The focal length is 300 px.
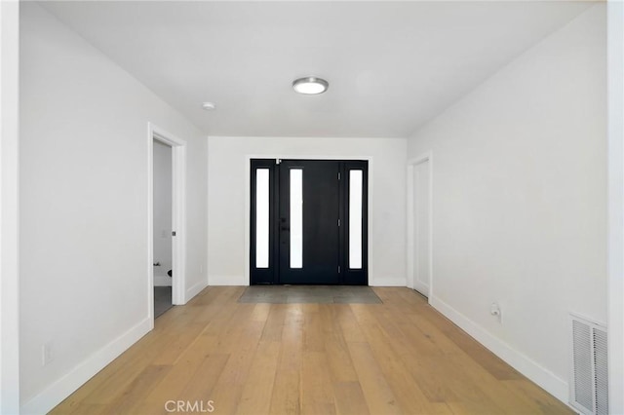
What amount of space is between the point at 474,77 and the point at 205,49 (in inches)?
89.7

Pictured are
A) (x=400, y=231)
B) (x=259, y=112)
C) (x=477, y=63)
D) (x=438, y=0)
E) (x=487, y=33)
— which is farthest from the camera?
(x=400, y=231)

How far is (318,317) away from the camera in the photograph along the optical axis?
352 centimetres

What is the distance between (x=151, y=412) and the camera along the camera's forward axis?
1846mm

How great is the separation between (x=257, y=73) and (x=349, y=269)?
3469mm

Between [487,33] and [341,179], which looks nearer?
[487,33]

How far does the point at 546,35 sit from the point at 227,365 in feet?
10.9

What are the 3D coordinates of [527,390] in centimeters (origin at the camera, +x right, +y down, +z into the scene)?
(148, 125, 208)

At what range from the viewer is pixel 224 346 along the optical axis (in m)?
2.75

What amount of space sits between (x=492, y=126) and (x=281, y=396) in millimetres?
2762

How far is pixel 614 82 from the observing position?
127 cm

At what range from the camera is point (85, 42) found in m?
2.15

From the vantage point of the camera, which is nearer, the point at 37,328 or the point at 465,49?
the point at 37,328

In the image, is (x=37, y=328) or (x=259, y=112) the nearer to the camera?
(x=37, y=328)

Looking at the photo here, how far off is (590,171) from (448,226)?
1.78m

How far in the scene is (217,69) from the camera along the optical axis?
255 cm

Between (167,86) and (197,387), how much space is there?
2613mm

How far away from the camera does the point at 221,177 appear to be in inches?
196

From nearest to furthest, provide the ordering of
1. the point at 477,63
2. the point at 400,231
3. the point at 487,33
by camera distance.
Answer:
the point at 487,33 < the point at 477,63 < the point at 400,231

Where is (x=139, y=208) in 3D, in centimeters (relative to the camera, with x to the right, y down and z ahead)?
(-164, 1, 289)

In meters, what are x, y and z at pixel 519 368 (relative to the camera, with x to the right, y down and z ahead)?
(1.58, 1.23, 2.31)

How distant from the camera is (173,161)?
155 inches

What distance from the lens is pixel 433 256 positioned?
3.92 metres
